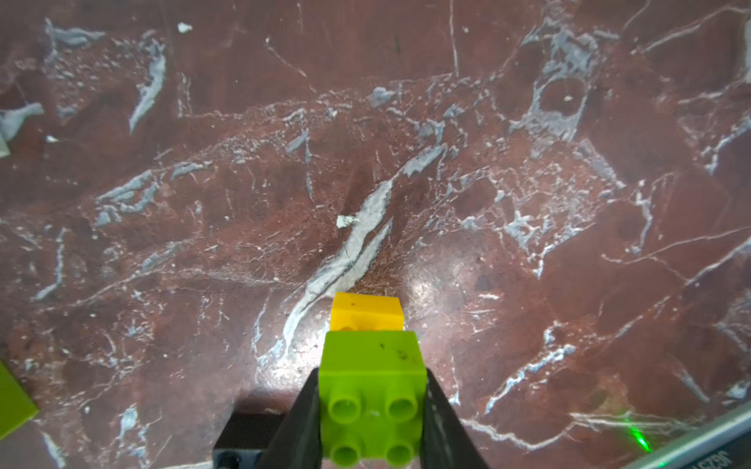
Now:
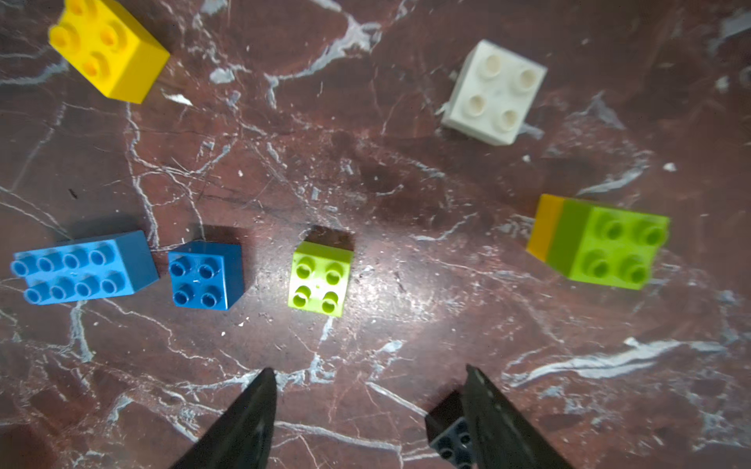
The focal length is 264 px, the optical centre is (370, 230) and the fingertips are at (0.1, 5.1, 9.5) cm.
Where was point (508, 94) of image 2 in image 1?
out of view
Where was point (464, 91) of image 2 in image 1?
out of view
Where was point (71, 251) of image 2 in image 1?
out of view
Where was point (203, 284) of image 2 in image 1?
out of view
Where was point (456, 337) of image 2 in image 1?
[176, 361]
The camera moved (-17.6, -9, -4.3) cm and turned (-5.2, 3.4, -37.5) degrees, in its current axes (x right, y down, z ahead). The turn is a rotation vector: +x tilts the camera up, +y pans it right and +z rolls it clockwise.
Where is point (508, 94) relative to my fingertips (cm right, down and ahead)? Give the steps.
Same point in image 1: out of view, so can't triangulate
Estimated depth ≈ 12.0 cm
Right of the camera ≈ 6.3 cm
Down from the camera ≈ -5.8 cm
Offset = (right, down, depth) - fingertips = (6.3, -5.8, 12.0) - (0.1, 5.1, 9.5) = (6.2, -10.9, 2.5) cm
Between the fingers? no
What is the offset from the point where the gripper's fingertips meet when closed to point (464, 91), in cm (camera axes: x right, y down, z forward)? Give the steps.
Same point in image 1: out of view, so can't triangulate
Estimated depth ≈ 12.1 cm
Right of the camera ≈ 4.3 cm
Down from the camera ≈ -6.0 cm
Offset = (right, down, depth) - fingertips = (4.3, -6.0, 12.1) - (0.1, 5.1, 9.5) = (4.2, -11.1, 2.6) cm
Between the fingers? no
